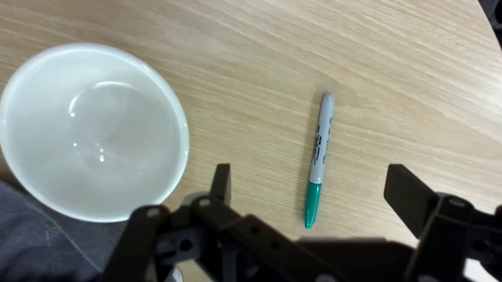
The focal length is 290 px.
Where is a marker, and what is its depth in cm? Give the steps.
Position in the image: (319, 145)
Edge pixels: (307, 229), (329, 93)
Apparent size = sqrt((329 - 307)**2 + (229 - 93)**2) = 138 px
Physical size ~ 13.3 cm
Distance from the camera = focal length * physical size / apparent size = 290 * 13.3 / 138 = 27.9 cm
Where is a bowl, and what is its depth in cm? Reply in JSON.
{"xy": [94, 133], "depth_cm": 24.2}
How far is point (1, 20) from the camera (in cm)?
23.2
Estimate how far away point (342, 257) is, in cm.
8.8
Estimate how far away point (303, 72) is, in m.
0.253
